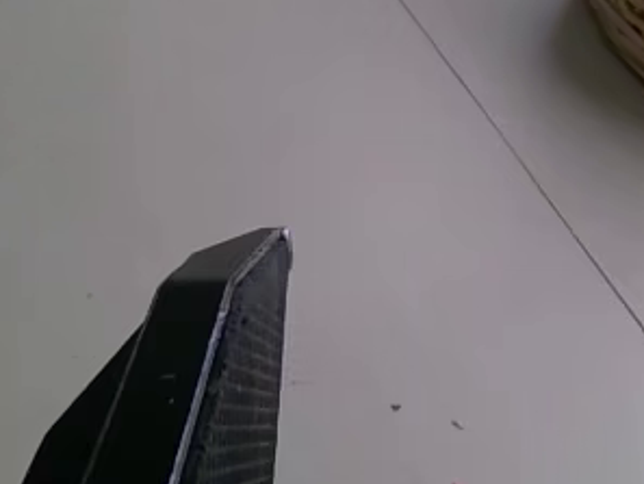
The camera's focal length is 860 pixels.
Camera distance of the point at 499,163 (cm)? Roughly is fine. Answer in JSON. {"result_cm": 39}
Nearer to camera: the point at 417,409, or the point at 256,283? Answer in JSON. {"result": "point at 256,283"}
Tell me the distance from the viewpoint to the point at 447,398. Give it in cm. Roughly is fine. Answer in JSON. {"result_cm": 29}
Camera distance of the point at 74,452 (cm)? Roughly is fine. Answer in JSON. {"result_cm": 7}
camera to the point at 497,113 distance pls
Give it in cm. Roughly is fine. Answer in JSON. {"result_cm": 41}
How far away from the viewer does the point at 508,244 sit (cm)? Roughly is fine. Answer in JSON. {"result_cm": 35}
